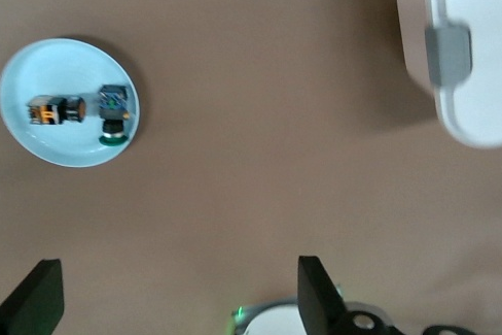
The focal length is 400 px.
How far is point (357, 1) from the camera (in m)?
0.507
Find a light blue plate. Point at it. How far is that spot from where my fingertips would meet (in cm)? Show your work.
Where the fingertips would meet: pixel (182, 264), depth: about 16.4 cm
Light blue plate: pixel (52, 67), depth: about 53.4 cm
Ahead = object depth - fingertip depth = 53.4 - 16.4 = 37.0 cm
Right of the fingertips: about -19.8 cm
Down from the fingertips: about -12.4 cm
Total distance = sqrt(ahead^2 + right^2 + down^2) = sqrt(37.0^2 + (-19.8)^2 + (-12.4)^2) = 43.8 cm
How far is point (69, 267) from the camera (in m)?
0.671
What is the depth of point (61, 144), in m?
0.579
